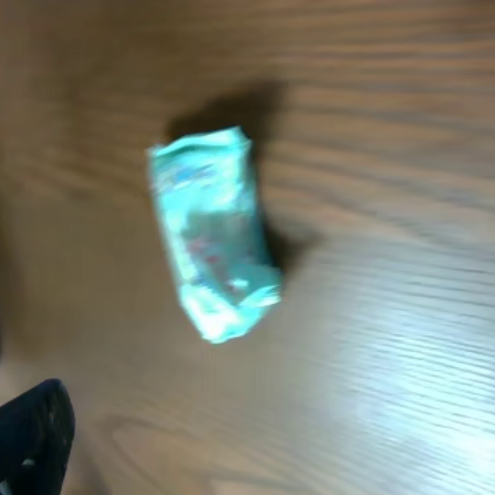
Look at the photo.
Input: What's the camera's distance to the teal packet? Give it in inches. A rough figure will do. Number only.
Output: 9
Input: What's the biggest dimension of the teal packet? Give it in inches. A rough figure will do. Number only.
Output: 4
Input: Tell me how wide the teal packet is. Give it in inches. A rough figure will do. Number only.
Output: 2
